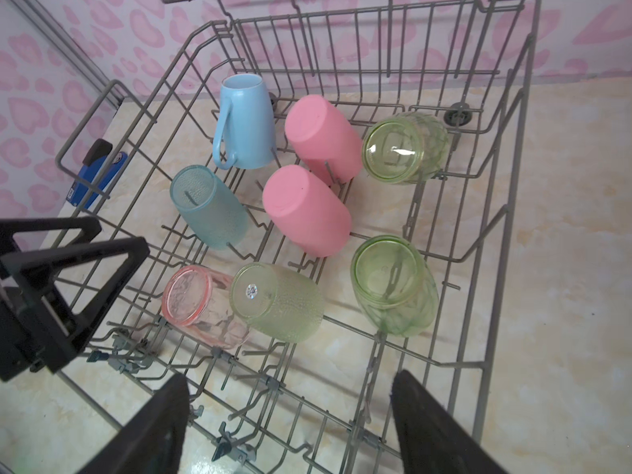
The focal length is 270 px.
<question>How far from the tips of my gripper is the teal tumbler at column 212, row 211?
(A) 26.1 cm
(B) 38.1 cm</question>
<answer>(A)</answer>
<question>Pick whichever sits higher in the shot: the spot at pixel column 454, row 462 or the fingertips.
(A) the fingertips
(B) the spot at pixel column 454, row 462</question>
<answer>(A)</answer>
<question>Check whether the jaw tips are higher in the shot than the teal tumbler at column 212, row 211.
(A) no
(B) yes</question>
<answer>(A)</answer>
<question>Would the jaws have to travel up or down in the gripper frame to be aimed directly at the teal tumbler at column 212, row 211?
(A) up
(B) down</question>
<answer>(B)</answer>
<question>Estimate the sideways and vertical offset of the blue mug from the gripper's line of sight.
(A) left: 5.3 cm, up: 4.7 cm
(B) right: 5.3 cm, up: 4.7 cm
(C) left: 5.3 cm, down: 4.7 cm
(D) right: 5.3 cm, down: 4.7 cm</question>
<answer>(A)</answer>
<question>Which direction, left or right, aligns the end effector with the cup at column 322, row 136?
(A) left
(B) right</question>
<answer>(B)</answer>
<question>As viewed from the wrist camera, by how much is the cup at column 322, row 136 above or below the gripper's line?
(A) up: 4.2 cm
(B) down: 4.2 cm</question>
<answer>(A)</answer>
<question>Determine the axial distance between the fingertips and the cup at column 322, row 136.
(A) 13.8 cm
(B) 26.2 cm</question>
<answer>(B)</answer>
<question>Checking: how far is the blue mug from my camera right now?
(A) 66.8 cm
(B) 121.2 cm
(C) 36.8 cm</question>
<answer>(C)</answer>
